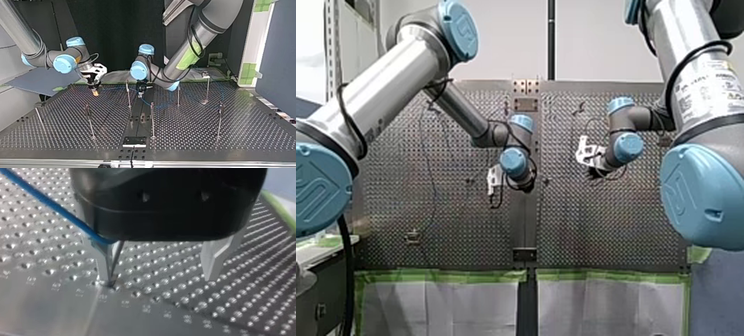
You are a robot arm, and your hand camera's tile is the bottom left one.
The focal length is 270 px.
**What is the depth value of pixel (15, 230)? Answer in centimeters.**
Around 25.4 cm.

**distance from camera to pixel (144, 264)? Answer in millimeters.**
Around 290 mm.

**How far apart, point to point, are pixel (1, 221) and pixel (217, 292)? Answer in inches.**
Around 9.2 in.

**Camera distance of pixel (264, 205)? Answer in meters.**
Around 0.681 m.

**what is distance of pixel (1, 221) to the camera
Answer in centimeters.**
Around 25.7 cm.

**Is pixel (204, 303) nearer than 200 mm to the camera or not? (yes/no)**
No.

